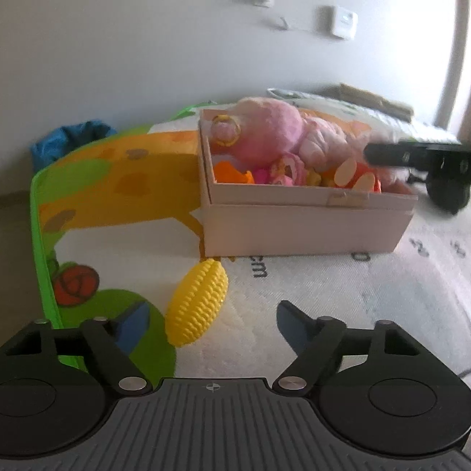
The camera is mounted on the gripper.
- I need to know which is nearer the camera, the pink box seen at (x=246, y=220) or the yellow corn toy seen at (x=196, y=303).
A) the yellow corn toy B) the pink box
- A
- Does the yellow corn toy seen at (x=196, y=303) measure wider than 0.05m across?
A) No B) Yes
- A
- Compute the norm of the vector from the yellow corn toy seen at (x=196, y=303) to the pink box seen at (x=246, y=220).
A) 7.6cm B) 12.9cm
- A
